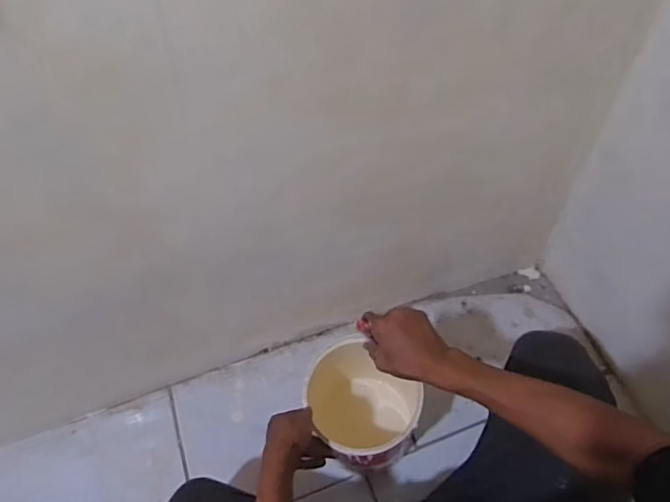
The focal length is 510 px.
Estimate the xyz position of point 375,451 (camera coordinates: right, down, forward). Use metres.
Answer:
(0.059, 0.293, 0.741)

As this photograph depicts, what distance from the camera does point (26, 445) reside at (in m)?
0.886

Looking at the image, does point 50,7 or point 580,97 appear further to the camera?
point 580,97

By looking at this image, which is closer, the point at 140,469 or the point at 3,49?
the point at 3,49

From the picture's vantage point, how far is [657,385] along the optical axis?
0.811m

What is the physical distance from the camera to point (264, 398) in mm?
937

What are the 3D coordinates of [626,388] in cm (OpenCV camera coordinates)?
(49.6, 23.4, 86.3)

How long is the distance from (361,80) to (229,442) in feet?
2.141

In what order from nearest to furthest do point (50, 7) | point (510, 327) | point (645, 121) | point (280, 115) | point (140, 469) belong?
point (50, 7) < point (280, 115) < point (645, 121) < point (140, 469) < point (510, 327)

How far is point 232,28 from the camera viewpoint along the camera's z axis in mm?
491

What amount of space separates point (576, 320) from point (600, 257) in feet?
0.516

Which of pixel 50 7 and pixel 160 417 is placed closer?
pixel 50 7

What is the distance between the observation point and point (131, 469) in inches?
33.93

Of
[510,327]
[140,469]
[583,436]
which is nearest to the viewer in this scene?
[583,436]

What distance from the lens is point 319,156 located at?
0.639 m

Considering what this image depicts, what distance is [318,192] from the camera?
27.14 inches

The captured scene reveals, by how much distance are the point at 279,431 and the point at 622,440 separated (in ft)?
1.287

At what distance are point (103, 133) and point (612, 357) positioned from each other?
0.877m

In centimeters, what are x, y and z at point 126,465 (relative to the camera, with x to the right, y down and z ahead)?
(-35.4, 36.5, 86.4)

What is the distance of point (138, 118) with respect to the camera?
527 millimetres

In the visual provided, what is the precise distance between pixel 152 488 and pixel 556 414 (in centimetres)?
66.6

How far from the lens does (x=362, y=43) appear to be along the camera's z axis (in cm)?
53.5

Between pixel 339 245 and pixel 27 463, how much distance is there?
649 millimetres
